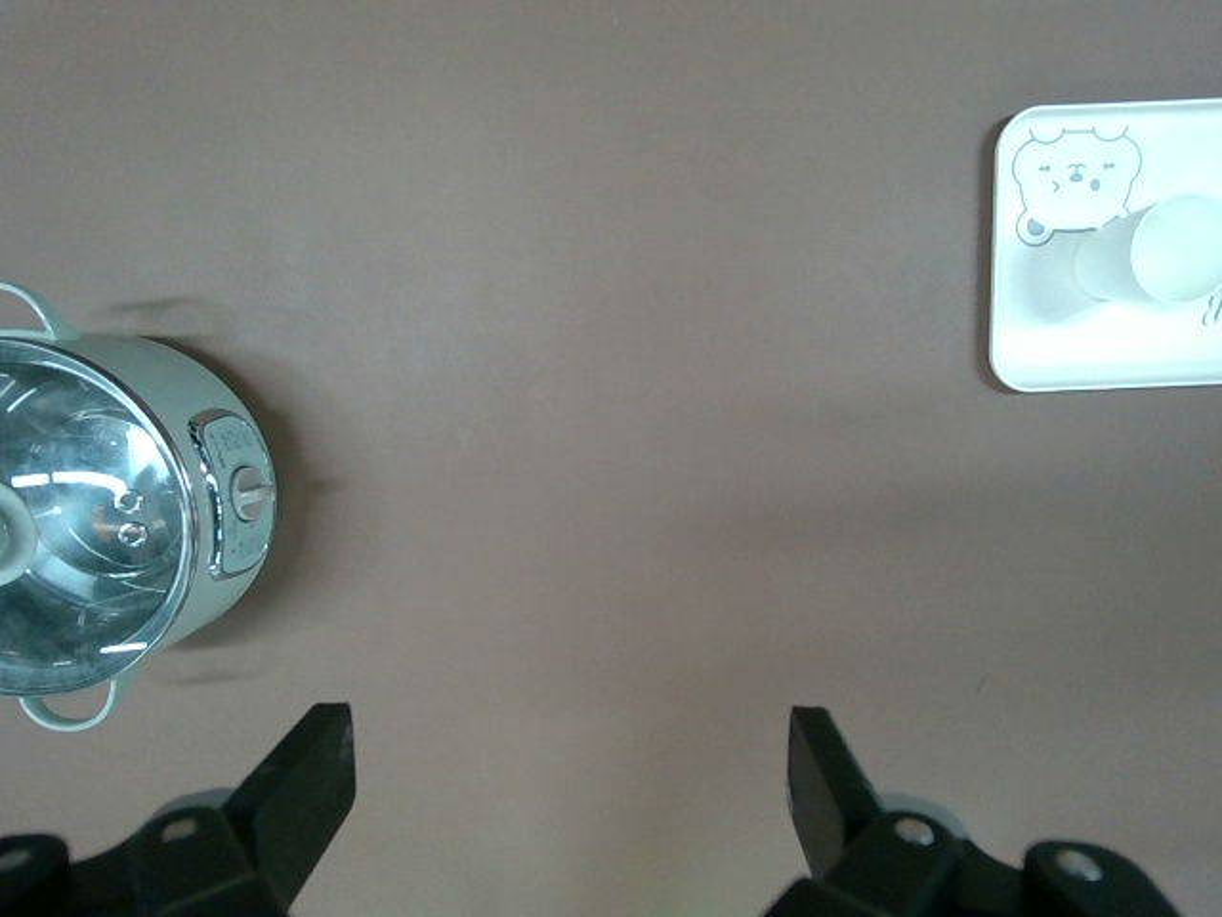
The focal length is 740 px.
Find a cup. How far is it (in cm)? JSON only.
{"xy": [1140, 256], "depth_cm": 51.3}
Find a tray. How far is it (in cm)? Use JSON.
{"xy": [1070, 354], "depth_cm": 60.3}
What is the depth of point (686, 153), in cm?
58.3
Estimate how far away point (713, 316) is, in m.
0.601
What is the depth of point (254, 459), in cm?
55.3
